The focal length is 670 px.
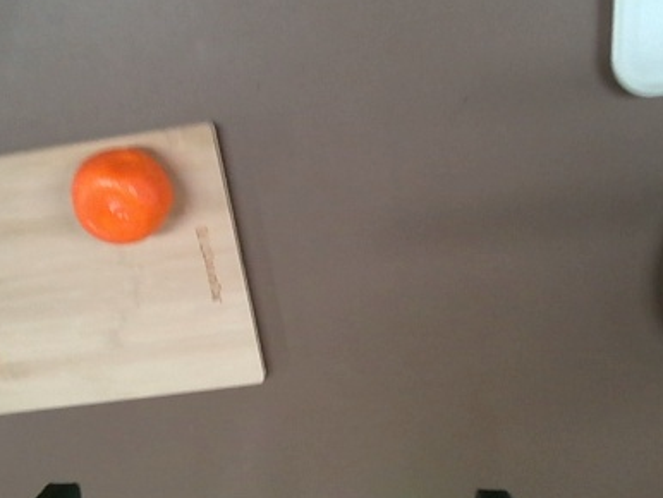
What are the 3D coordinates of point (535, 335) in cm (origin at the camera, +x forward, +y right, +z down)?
(61.1, 18.7, 8.0)

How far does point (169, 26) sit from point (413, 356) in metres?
0.354

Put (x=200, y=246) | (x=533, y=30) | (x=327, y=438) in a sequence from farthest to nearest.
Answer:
(x=327, y=438) > (x=200, y=246) > (x=533, y=30)

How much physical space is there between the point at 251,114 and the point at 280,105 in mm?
25

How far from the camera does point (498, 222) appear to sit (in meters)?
0.578

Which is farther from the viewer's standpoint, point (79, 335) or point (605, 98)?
point (79, 335)

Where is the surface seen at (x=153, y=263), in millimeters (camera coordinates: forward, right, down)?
(577, -155, 13)

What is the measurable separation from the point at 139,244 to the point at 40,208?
0.290 feet

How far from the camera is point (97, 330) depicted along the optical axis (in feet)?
1.959

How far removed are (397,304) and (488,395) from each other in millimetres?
130

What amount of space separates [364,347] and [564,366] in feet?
0.615

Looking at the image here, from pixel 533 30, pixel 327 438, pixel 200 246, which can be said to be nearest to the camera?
pixel 533 30

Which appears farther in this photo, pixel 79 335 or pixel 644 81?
pixel 79 335

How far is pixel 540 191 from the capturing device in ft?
1.867

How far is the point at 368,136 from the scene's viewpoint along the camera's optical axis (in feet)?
1.823

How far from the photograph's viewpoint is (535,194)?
1.870 feet

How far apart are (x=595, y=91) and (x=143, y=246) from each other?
0.396 metres

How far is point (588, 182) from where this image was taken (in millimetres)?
567

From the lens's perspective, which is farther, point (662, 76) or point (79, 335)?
point (79, 335)

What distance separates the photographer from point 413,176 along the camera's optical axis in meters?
0.566

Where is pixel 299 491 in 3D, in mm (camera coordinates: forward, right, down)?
(667, -32, 248)

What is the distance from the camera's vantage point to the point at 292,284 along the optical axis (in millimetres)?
596

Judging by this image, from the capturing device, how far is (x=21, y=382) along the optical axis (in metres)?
0.615
